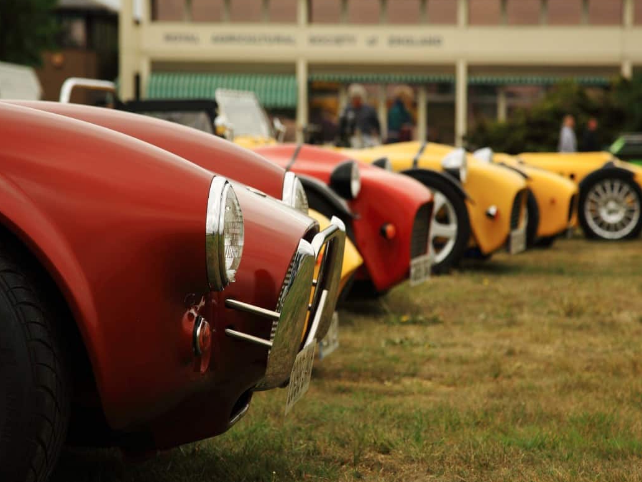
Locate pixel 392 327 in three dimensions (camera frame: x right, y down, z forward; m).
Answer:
(0.41, 0.50, 6.20)

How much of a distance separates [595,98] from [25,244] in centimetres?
3305

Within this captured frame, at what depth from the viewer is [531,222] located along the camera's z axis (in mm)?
9558

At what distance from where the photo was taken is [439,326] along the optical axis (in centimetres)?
629

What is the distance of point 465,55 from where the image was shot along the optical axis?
42.5m

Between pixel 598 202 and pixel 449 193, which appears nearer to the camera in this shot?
pixel 449 193

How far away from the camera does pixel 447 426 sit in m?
3.92

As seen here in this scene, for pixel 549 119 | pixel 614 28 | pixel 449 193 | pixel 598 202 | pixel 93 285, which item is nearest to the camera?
pixel 93 285

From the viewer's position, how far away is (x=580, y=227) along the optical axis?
12559 millimetres

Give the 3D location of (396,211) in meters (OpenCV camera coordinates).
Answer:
(0.42, -0.17, 6.00)

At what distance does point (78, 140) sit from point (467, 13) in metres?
41.3

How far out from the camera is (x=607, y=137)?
32705 mm

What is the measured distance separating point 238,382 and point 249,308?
0.20 meters

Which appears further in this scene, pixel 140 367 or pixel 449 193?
pixel 449 193

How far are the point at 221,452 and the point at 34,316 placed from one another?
127cm

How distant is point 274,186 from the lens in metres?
3.80

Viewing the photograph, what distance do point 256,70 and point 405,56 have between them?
6026 mm

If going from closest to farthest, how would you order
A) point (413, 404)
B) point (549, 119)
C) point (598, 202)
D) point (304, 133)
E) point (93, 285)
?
point (93, 285), point (413, 404), point (304, 133), point (598, 202), point (549, 119)

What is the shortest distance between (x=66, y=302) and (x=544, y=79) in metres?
41.8

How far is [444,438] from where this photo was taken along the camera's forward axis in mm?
3744

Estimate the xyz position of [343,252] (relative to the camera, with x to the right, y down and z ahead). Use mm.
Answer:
(69, 36, 3291)

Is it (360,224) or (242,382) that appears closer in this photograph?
(242,382)

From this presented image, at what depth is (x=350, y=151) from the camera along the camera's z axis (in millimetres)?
8580
